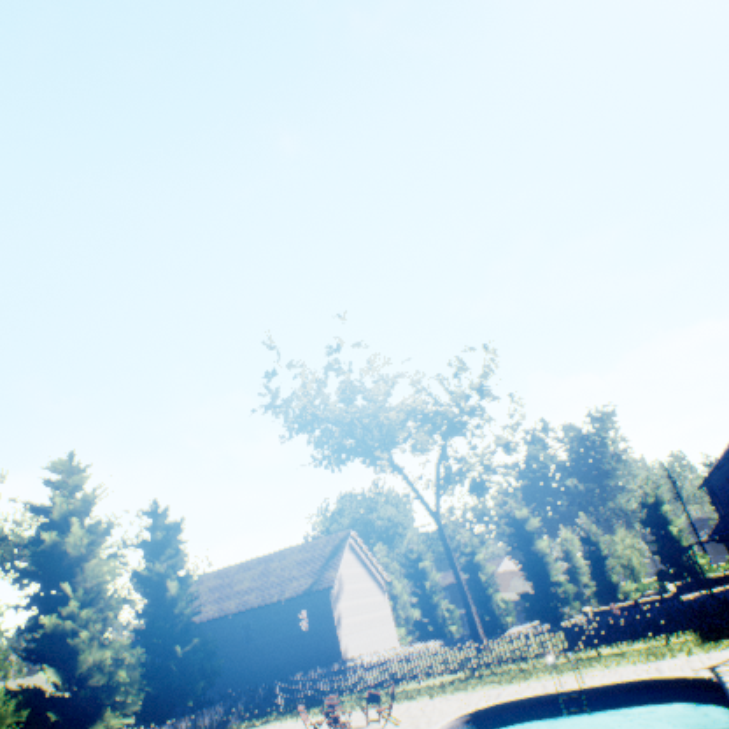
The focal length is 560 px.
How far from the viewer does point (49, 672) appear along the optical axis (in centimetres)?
2082

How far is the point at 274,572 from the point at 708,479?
32122 mm

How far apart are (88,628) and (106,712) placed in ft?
11.8

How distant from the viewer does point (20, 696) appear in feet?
66.1

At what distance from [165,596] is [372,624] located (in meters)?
19.4

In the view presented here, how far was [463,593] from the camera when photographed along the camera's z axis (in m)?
35.8

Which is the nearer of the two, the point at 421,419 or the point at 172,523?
the point at 172,523

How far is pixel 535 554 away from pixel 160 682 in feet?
117

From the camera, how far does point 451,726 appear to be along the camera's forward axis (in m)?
16.6

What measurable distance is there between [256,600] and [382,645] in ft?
35.2

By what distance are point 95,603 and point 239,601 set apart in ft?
66.6

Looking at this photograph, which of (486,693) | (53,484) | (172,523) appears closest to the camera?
(486,693)

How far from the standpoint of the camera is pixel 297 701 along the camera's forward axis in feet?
99.4

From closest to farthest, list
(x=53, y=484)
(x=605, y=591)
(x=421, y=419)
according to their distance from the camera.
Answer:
(x=53, y=484) < (x=421, y=419) < (x=605, y=591)

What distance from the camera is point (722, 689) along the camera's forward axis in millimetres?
14320

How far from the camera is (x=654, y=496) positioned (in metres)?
50.3

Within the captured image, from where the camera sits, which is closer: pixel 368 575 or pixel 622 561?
pixel 368 575

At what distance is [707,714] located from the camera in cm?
1520

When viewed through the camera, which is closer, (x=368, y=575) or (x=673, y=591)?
(x=673, y=591)

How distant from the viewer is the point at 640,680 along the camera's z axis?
16.5 m

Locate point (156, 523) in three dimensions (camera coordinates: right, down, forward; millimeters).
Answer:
(-12291, 9351, 31533)

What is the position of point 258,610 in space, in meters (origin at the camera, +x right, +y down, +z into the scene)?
(-8.27, 18.90, 41.49)

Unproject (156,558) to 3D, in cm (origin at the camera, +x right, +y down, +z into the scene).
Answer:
(-1199, 1113, 3069)
